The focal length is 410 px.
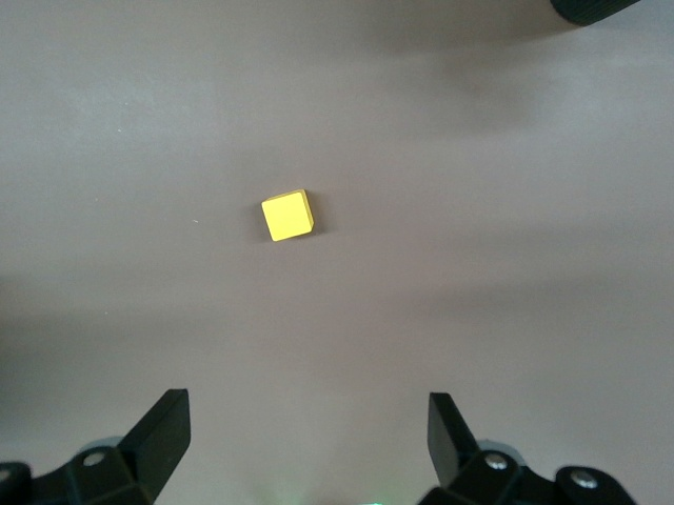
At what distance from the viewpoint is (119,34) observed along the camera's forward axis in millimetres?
478

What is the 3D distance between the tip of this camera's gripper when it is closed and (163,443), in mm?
58

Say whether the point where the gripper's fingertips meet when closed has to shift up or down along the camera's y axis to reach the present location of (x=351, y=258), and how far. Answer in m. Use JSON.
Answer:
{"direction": "up", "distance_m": 0.054}

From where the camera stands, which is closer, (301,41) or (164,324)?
(301,41)

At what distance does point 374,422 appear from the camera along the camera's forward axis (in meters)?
0.61

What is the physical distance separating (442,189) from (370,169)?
0.10 m

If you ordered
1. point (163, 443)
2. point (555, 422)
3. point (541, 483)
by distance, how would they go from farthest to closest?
point (555, 422) > point (163, 443) > point (541, 483)

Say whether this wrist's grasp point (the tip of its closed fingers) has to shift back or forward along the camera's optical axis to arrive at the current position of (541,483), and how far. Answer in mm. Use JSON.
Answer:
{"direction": "back", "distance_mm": 61}

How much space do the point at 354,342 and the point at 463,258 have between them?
190 mm

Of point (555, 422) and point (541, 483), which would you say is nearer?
point (541, 483)

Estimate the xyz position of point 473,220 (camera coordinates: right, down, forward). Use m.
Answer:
(0.175, -0.044, 0.532)

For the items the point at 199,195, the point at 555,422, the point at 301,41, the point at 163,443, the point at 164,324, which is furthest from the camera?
the point at 555,422

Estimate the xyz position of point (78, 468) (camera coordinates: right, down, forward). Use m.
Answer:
(-0.065, 0.053, 0.100)

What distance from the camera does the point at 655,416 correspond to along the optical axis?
60.4 cm

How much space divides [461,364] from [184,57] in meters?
0.54

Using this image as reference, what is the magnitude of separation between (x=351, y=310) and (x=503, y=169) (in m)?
0.27

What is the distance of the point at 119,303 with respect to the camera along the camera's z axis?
561 mm

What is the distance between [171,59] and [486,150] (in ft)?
1.31

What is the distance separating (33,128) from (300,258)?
37.1 centimetres

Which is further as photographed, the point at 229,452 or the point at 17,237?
the point at 229,452

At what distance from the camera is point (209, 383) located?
592 mm

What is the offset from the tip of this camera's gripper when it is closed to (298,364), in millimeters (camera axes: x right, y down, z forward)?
(-48, 99, 420)

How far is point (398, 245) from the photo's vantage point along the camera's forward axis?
1.775 feet

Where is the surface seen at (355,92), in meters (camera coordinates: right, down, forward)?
(0.019, -0.197, 0.494)

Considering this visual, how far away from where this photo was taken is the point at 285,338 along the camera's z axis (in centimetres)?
57.4

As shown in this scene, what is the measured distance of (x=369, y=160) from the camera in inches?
20.24

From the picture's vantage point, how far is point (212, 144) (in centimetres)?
50.9
